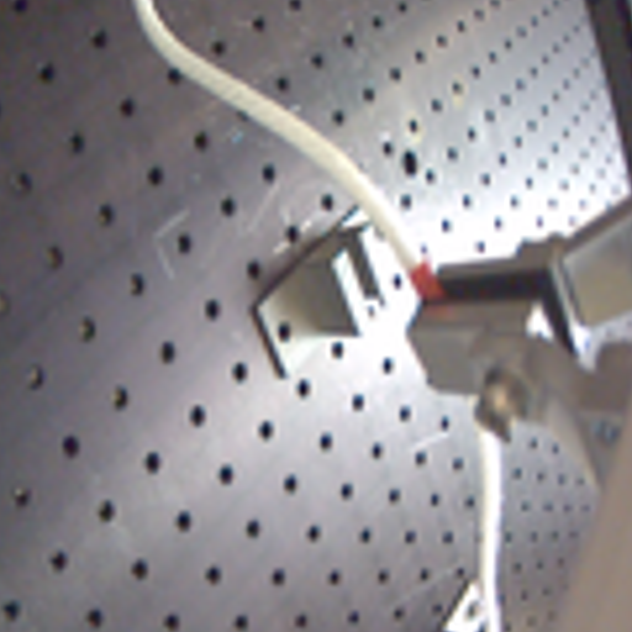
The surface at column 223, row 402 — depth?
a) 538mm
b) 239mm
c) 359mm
b) 239mm
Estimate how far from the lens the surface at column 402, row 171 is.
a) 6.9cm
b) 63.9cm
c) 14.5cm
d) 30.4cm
d) 30.4cm
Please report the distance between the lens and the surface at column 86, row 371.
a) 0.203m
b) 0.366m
a) 0.203m
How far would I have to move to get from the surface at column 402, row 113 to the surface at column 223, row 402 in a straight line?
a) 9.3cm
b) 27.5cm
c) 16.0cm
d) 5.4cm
c) 16.0cm
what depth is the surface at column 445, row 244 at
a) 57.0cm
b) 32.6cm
b) 32.6cm
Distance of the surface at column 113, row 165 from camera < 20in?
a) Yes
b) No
a) Yes
